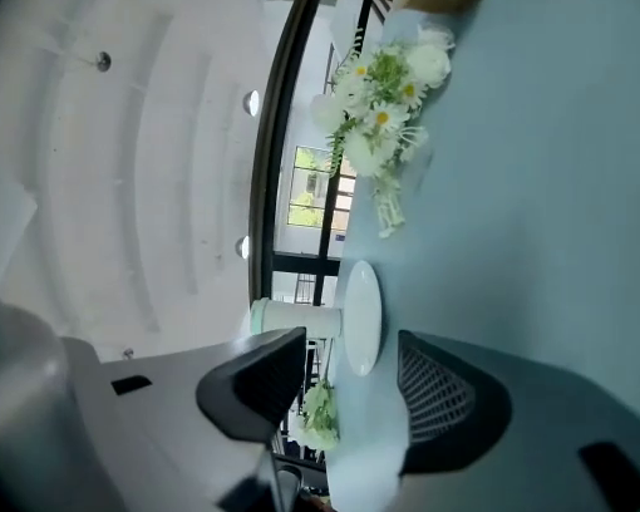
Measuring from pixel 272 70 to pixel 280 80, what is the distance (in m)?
0.04

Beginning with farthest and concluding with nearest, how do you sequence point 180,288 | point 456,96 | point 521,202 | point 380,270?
point 180,288 → point 380,270 → point 456,96 → point 521,202

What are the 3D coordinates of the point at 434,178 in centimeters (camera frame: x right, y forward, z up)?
(8.6, 11.9, 5.8)

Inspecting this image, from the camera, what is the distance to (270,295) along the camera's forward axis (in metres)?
0.66

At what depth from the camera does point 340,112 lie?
15.6 centimetres

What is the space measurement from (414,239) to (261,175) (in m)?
0.48

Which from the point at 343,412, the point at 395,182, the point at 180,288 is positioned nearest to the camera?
the point at 395,182

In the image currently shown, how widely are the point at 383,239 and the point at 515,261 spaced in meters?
0.15

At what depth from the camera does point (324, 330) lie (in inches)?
15.33

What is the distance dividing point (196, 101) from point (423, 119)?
4.78m

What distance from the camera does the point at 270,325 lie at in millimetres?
373

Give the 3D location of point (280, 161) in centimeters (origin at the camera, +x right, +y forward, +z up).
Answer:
(-11.8, 50.2, 26.7)

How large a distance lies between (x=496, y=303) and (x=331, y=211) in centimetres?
53.6

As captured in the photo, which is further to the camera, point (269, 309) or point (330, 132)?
point (269, 309)

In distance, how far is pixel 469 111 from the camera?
0.08 meters

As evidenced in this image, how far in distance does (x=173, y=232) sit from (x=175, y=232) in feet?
0.11

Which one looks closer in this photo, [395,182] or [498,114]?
[498,114]

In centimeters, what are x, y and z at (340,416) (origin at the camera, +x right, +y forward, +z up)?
(3.0, 31.2, -31.3)

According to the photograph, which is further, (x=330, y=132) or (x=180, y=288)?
(x=180, y=288)

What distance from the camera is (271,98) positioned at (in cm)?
42.3

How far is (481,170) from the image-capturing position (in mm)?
76

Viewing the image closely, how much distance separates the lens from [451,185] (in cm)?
10.2

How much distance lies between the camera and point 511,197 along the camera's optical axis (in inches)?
2.32
